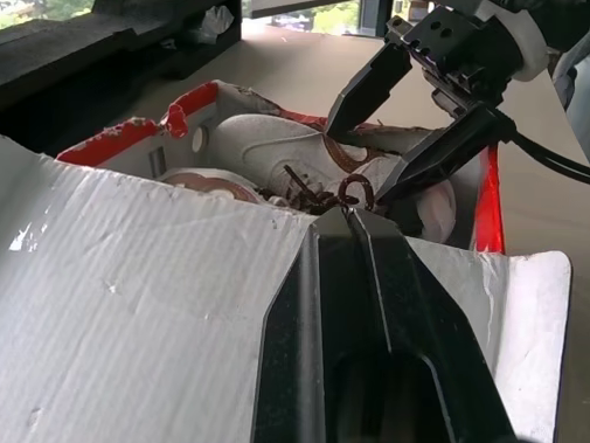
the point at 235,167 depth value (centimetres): 27.7
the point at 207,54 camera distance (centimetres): 62.1
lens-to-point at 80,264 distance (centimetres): 15.3
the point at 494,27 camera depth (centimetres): 20.6
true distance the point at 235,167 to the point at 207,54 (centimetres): 40.5
